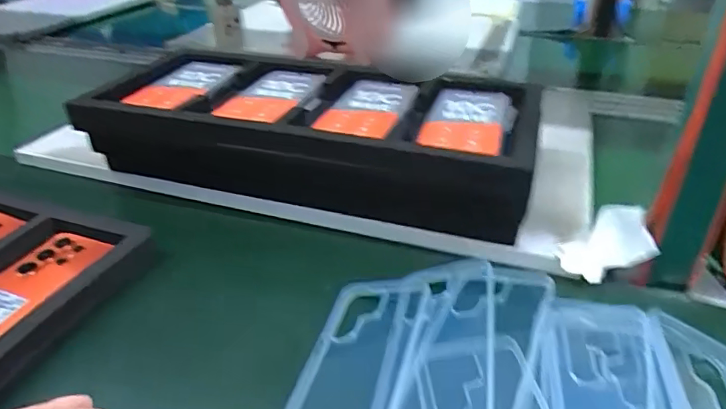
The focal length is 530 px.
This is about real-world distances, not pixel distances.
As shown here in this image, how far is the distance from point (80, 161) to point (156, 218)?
5.70 inches

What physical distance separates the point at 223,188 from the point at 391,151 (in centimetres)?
21.9

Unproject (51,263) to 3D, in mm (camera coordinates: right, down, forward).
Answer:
(-289, 55, 497)

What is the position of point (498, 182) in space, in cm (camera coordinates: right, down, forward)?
(11.9, -1.9, 46.8)

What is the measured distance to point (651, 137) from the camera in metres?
0.785

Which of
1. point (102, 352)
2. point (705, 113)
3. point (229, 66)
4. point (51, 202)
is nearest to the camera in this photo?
point (705, 113)

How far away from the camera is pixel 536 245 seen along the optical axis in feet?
1.693

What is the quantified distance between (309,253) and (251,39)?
0.809 meters

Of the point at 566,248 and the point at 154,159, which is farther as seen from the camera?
the point at 154,159

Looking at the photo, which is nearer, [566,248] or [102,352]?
[102,352]

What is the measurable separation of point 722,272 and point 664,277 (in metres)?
0.068

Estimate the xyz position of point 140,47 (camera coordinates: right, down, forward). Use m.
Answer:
(-0.477, -0.336, 1.150)

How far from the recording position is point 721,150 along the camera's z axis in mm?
412

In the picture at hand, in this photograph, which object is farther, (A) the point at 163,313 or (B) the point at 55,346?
(A) the point at 163,313

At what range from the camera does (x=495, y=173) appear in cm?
46.1

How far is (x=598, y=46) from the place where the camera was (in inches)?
50.35

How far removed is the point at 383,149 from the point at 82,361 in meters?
0.308

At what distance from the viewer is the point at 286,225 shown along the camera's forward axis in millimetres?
576

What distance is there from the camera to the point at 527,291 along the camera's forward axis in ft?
1.496

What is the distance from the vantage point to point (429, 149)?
0.472 m

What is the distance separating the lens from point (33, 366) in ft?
1.367

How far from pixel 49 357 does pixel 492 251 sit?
0.393m

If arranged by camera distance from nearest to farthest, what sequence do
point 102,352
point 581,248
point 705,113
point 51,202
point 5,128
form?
point 705,113
point 102,352
point 581,248
point 51,202
point 5,128
